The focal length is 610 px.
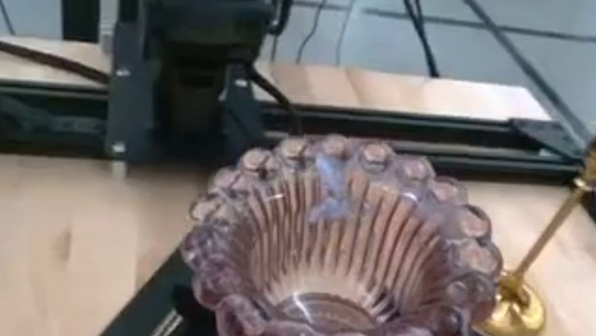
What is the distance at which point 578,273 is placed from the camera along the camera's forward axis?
19.37 inches

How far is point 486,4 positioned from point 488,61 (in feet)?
2.31

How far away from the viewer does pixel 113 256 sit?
1.316 feet

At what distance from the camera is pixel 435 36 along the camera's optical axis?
2950 mm

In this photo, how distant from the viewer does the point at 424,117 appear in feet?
1.96

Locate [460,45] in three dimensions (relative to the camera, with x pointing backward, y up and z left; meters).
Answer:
(-2.909, 0.558, -0.744)

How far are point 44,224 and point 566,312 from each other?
38.4 cm

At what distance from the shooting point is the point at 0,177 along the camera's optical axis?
0.43 meters

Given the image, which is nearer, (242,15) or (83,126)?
(242,15)

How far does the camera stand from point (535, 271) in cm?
48.3

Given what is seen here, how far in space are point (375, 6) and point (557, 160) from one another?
2646mm

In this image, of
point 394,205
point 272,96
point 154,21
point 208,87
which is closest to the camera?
point 394,205

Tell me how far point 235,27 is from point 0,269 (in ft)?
0.73

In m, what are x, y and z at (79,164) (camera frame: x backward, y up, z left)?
(-0.464, 0.003, 0.171)

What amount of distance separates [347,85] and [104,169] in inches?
11.14

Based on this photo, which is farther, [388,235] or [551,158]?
[551,158]

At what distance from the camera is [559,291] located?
47.0 centimetres

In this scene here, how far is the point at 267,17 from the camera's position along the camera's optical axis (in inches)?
16.71

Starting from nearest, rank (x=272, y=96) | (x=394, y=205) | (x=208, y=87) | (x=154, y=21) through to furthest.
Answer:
(x=394, y=205), (x=154, y=21), (x=208, y=87), (x=272, y=96)

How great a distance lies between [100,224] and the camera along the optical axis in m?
0.42

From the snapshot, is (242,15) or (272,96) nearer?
(242,15)

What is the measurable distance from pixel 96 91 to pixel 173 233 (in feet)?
0.53

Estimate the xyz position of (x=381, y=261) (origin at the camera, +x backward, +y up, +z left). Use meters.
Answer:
(-0.093, -0.014, -0.013)
